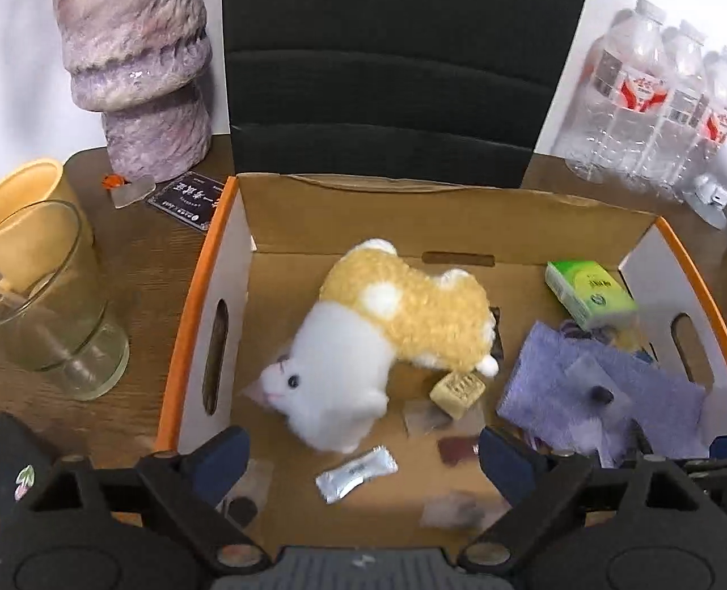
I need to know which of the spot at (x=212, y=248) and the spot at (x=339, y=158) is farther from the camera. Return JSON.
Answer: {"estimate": "spot at (x=339, y=158)"}
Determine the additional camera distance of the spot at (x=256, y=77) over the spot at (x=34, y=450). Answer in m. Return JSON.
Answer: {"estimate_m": 0.122}
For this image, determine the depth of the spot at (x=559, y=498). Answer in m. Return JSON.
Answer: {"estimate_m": 0.072}
